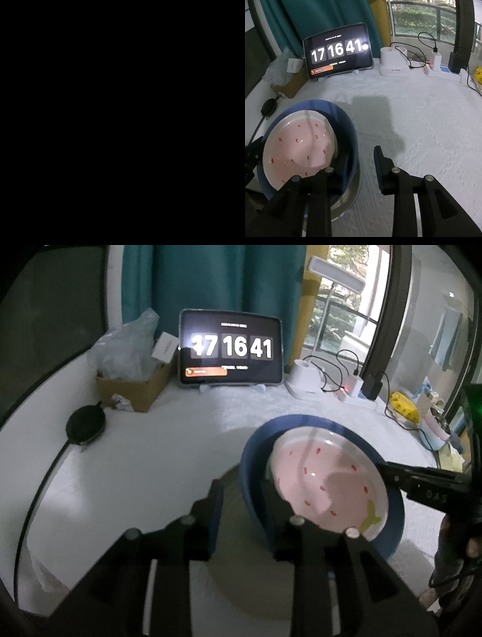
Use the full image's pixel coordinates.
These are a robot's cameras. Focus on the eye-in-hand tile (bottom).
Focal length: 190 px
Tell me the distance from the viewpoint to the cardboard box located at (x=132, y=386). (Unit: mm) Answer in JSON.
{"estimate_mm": 270}
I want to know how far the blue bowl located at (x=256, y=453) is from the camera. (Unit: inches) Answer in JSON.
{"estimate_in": 6.1}
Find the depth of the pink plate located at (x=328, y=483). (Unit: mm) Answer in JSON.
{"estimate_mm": 183}
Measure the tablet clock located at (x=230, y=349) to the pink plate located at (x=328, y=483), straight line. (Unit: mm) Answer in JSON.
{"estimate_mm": 337}
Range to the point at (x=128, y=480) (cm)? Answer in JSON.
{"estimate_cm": 21.3}
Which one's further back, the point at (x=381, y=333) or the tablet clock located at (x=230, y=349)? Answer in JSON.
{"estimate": "point at (x=381, y=333)"}
